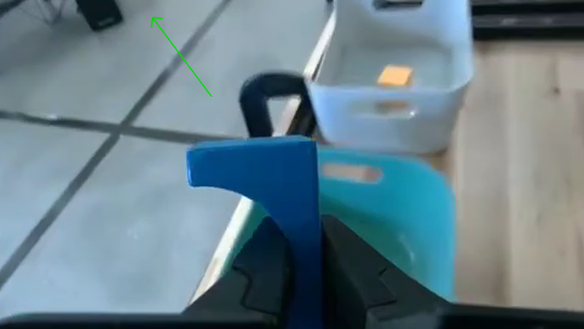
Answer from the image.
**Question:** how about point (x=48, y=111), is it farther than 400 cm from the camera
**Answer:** Nope.

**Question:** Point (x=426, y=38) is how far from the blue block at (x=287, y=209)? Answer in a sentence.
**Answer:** The Euclidean distance from the blue block at (x=287, y=209) to point (x=426, y=38) measures 44.4 cm.

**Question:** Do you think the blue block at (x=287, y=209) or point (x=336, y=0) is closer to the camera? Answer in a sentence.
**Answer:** Measured from the camera, the closer of the blue block at (x=287, y=209) and point (x=336, y=0) is the blue block at (x=287, y=209).

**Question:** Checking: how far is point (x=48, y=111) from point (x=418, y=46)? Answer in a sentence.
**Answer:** The distance from point (x=48, y=111) to point (x=418, y=46) is 224.0 cm.

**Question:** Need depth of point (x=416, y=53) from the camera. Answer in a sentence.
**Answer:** The camera's distance to point (x=416, y=53) comes out to 47.1 cm.

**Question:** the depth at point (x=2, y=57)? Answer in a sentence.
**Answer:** Judging by eye, point (x=2, y=57) is 270.4 cm from the camera.

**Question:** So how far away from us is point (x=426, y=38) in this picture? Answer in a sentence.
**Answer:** The range from the camera to point (x=426, y=38) is 47.1 cm.

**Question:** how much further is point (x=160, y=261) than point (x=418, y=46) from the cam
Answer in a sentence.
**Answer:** The difference in camera distance, point (x=160, y=261) minus point (x=418, y=46), is 85.2 cm.

